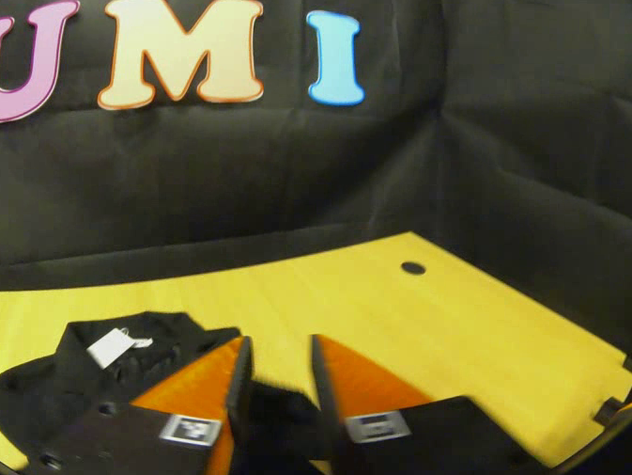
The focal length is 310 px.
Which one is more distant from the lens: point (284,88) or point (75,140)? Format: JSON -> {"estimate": "point (284,88)"}
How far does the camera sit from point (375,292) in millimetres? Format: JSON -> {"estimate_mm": 437}
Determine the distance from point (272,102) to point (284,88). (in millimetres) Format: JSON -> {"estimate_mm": 44}
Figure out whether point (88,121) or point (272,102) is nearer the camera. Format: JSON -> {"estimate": "point (88,121)"}
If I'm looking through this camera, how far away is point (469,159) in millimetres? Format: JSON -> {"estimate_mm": 807}
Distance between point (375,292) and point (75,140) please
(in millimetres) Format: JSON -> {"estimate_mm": 610}
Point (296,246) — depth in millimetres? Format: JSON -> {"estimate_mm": 772}
